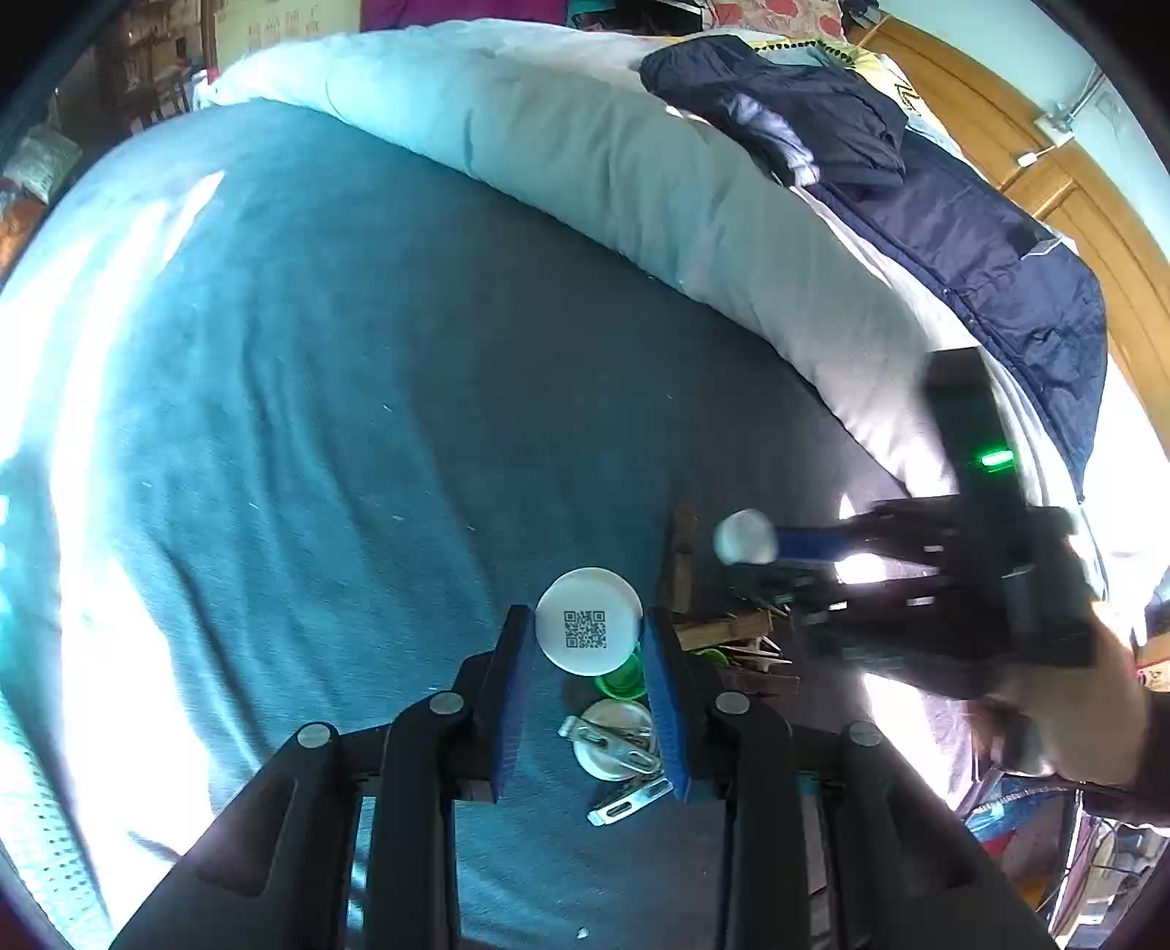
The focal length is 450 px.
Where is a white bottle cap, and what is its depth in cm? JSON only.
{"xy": [591, 614], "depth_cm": 11.6}
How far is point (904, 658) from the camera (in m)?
0.108
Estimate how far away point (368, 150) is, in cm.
31.4
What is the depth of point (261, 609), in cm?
17.1
